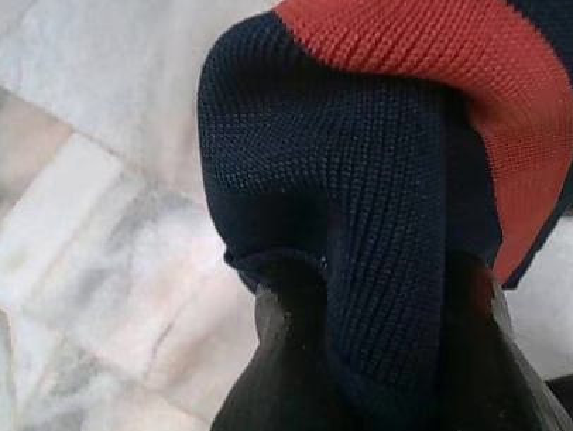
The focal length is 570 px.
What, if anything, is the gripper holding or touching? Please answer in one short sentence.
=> The gripper is holding a dark blue and red knitted fabric item.
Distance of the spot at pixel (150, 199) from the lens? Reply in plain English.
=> Depth: 33.6 inches.
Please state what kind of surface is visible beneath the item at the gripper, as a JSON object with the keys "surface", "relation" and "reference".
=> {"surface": "marble-patterned tiled floor", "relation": "under", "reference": "item at the gripper"}
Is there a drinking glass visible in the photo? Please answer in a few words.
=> No, there is none visible.
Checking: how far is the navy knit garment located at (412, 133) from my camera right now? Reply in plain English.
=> It's roughly 2.6 inches from the lens.
